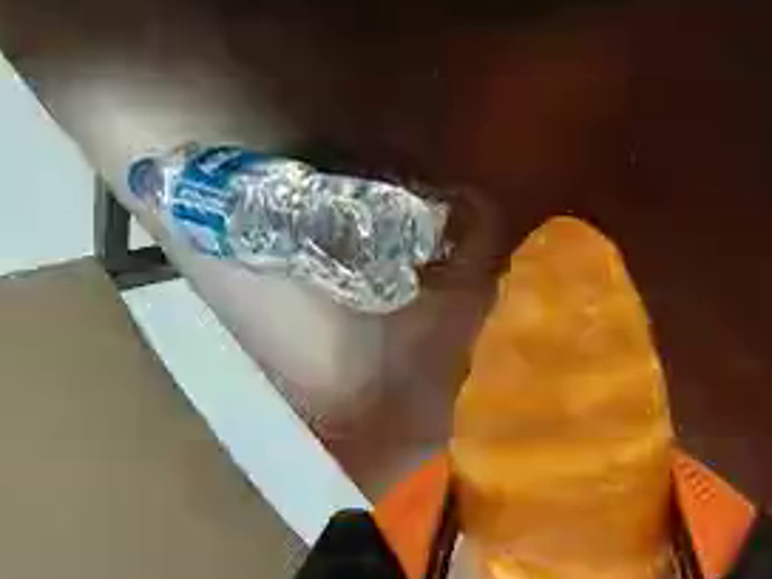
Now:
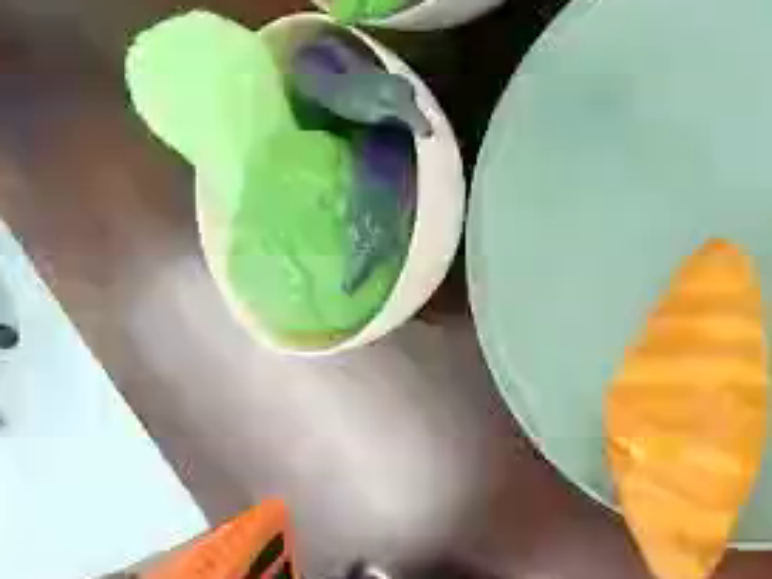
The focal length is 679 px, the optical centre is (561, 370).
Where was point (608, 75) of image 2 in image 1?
out of view
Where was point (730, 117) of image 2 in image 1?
out of view
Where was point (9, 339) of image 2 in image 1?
out of view
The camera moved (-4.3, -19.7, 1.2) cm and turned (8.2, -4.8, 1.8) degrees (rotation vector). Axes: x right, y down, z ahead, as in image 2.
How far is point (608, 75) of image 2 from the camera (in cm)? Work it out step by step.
Same point in image 1: out of view, so can't triangulate
Estimated depth ≈ 30.1 cm
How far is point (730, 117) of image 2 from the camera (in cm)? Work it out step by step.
Same point in image 1: out of view, so can't triangulate
Estimated depth ≈ 28.3 cm
